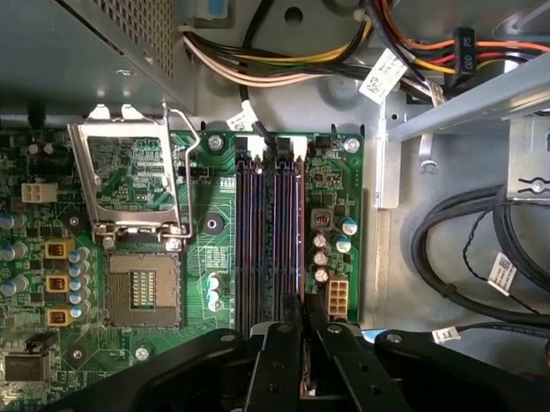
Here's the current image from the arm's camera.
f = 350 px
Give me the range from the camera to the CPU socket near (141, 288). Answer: 19.0 cm
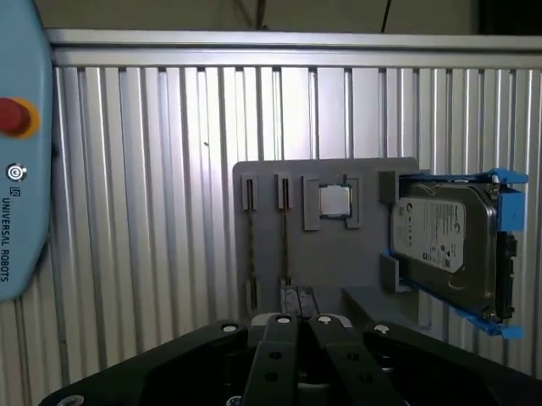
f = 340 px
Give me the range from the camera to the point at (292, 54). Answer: 35.6 cm
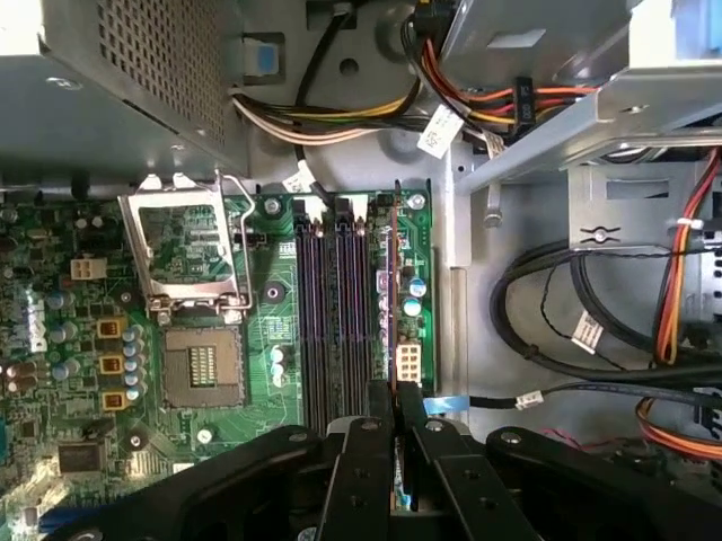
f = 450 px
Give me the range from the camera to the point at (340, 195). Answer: 22.0 cm
